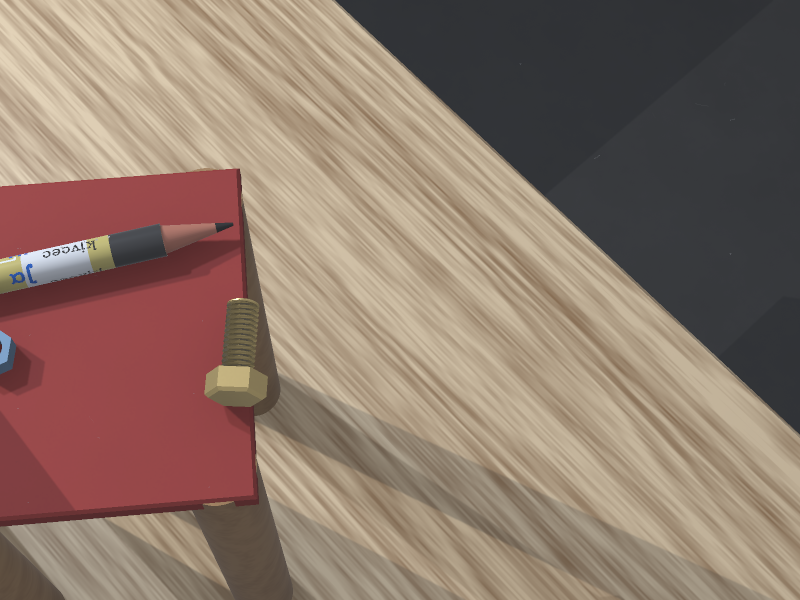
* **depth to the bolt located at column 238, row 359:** 422mm.
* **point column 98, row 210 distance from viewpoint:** 454mm.
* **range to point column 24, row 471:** 421mm.
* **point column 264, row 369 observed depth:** 575mm.
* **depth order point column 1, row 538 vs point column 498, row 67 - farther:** Point column 498, row 67.
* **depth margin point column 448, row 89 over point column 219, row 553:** 969mm.
